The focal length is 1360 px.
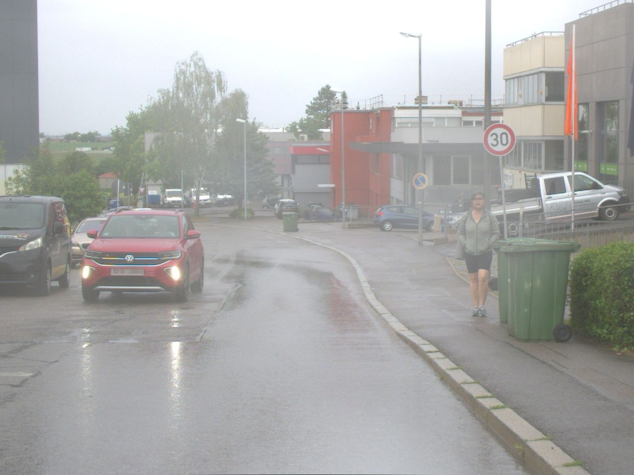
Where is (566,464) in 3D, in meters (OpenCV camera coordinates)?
(1.42, 1.29, 7.77)

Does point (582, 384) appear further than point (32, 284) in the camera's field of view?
No

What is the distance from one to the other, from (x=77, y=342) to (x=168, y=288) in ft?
23.4

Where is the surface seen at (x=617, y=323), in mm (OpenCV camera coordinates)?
(3108, 892, 14106)

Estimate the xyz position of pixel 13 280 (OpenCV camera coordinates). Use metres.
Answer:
(-5.37, 0.75, 23.96)

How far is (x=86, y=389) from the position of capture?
1139 cm

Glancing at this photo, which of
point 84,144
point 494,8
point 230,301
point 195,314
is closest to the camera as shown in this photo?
point 195,314

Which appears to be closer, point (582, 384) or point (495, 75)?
point (582, 384)

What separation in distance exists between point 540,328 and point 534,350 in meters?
0.86

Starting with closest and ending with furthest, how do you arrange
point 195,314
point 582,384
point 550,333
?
point 582,384
point 550,333
point 195,314

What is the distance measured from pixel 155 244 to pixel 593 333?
31.6 feet

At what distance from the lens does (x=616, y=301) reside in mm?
13893

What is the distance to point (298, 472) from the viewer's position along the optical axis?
7.94 m

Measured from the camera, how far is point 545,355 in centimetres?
1306

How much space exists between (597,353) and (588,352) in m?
0.09

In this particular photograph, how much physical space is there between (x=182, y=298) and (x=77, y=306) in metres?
2.30

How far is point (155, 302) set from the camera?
891 inches

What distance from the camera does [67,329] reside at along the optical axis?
17372mm

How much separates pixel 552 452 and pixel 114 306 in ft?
45.6

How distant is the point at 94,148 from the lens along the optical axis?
57.0 m

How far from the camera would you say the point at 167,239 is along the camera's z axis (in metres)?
23.1

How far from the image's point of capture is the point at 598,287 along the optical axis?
14.8 m

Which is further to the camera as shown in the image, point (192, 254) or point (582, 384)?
point (192, 254)
